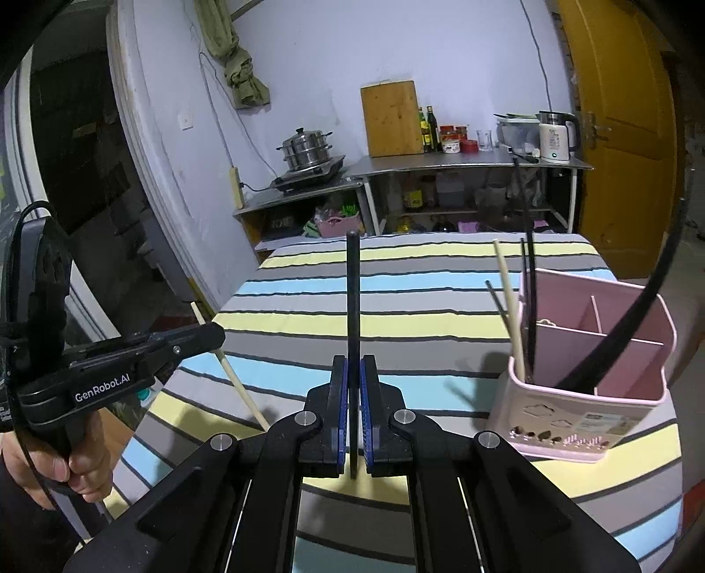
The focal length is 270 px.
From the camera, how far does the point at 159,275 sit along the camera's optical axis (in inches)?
96.70

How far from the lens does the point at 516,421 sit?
17.1 cm

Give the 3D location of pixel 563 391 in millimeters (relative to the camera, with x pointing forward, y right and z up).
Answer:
(127, 138, -62)

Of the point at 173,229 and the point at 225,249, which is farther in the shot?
the point at 225,249

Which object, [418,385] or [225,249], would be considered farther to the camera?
[225,249]

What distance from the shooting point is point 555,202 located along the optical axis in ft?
3.704

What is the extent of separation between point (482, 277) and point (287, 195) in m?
1.100

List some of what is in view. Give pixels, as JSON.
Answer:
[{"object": "pink utensil holder", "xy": [585, 396]}, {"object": "black chopstick", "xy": [353, 299]}]

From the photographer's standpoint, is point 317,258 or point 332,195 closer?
point 317,258

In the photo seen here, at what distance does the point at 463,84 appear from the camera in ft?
3.432

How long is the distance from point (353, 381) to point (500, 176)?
1569 millimetres

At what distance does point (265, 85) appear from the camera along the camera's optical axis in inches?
49.99

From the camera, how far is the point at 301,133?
120.1cm

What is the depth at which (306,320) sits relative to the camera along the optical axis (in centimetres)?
43.0

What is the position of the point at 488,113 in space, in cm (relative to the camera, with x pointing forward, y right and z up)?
(110.5, 76.9, 101.3)

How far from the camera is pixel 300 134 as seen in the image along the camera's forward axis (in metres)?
1.195

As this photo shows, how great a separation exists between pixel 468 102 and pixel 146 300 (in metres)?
3.258

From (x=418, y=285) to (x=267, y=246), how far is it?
124.2 cm
